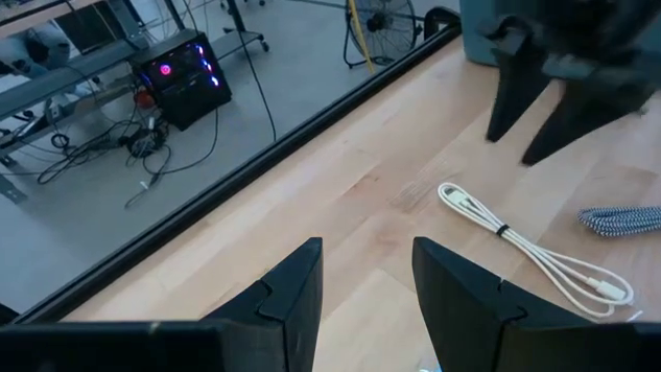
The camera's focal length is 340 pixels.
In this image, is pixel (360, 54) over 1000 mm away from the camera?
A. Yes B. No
A.
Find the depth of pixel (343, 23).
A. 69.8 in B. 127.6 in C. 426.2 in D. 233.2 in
B.
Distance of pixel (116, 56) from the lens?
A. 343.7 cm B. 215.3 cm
B.
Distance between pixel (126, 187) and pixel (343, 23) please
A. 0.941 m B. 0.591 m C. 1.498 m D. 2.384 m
D.
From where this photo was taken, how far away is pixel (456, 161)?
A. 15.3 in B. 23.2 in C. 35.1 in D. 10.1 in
A.
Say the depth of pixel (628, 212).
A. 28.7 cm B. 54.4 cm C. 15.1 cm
A.
